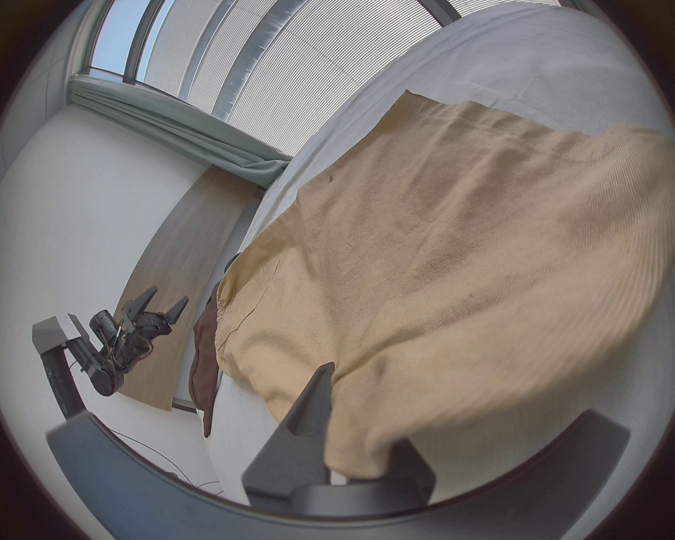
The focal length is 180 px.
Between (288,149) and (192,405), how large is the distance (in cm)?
157.6

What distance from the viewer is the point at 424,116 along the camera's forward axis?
0.528 feet

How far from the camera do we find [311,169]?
1.334ft

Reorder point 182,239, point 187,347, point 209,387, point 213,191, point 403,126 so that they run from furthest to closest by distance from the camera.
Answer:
1. point 213,191
2. point 182,239
3. point 187,347
4. point 209,387
5. point 403,126

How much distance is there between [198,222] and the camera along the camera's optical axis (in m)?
0.91

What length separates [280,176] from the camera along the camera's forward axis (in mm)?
1105

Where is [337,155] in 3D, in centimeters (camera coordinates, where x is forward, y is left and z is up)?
(31.5, -0.2, 22.1)

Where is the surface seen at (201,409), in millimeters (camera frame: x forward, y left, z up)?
(361, 377, -388)

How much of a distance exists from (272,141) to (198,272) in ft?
3.08

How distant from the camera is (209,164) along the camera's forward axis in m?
1.04

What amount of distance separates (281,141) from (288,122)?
5.63 inches

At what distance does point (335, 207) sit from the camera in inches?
8.08

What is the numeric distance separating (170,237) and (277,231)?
941 mm

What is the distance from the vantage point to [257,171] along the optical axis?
105.9 centimetres

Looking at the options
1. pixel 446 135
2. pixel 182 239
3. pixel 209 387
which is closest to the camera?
pixel 446 135

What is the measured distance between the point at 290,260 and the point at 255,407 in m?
0.20

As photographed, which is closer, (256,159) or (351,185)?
(351,185)

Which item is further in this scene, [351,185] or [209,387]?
[209,387]

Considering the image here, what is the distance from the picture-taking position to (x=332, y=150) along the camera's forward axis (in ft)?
1.15

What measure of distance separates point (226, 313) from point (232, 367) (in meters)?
0.13

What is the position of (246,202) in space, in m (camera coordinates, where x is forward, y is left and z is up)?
(1.159, 0.625, 0.476)

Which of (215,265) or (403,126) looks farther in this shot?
(215,265)

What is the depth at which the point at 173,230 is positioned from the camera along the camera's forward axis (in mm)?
798
